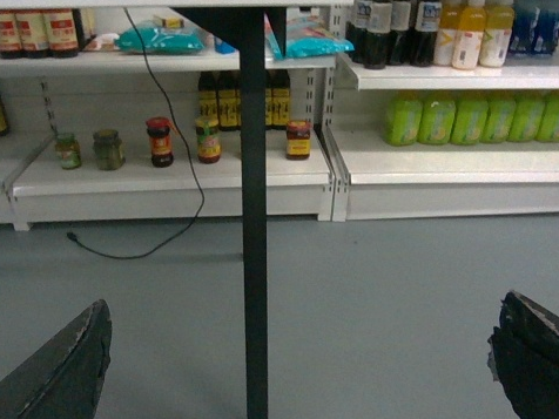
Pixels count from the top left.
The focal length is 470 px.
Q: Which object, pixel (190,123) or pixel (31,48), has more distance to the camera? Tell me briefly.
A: pixel (190,123)
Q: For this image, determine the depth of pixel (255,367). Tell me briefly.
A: I'd estimate 0.75 m.
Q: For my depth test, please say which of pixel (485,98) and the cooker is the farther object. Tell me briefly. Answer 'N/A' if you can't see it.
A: N/A
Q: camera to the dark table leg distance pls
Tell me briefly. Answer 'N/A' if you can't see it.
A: The camera is 0.68 m from the dark table leg.
